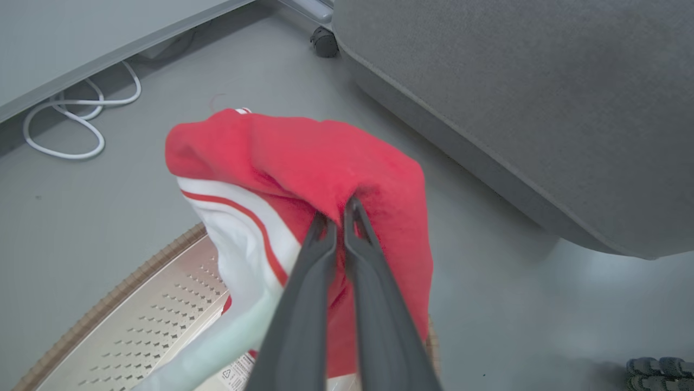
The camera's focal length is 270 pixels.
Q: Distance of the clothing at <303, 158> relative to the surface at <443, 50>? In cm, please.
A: ~28.9 cm.
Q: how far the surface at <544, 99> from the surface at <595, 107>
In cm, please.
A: ~4.4 cm.
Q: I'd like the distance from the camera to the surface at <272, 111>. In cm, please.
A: ~49.0 cm.
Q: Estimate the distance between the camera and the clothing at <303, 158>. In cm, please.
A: ~10.2 cm.
